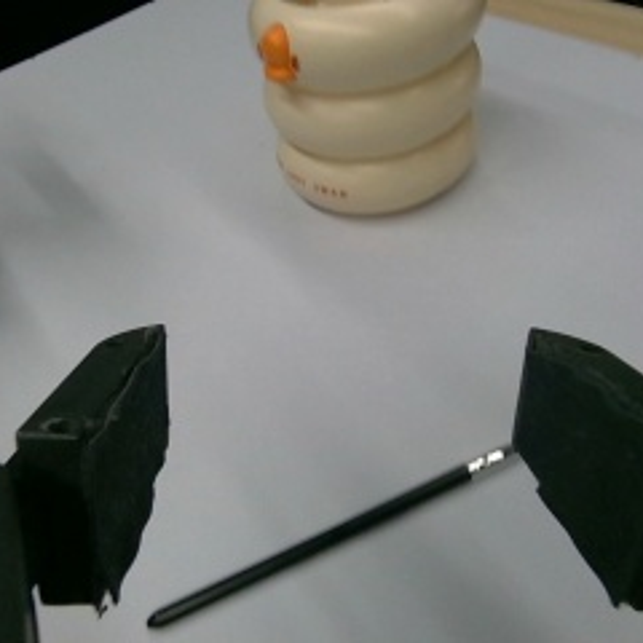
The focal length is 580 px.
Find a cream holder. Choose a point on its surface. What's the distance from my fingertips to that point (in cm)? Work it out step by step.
Where the fingertips would meet: at (331, 366), depth ≈ 11.2 cm
Cream holder: at (371, 60), depth ≈ 22.4 cm
Ahead = object depth - fingertip depth = 22.4 - 11.2 = 11.2 cm
Right of the fingertips ≈ 2.4 cm
Down from the fingertips ≈ -11.0 cm
Straight-line distance = √(ahead² + right² + down²) = √(11.2² + 2.4² + (-11.0)²) = 15.9 cm
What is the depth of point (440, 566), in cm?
18.0
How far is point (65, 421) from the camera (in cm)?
7.1
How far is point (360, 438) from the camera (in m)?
0.21
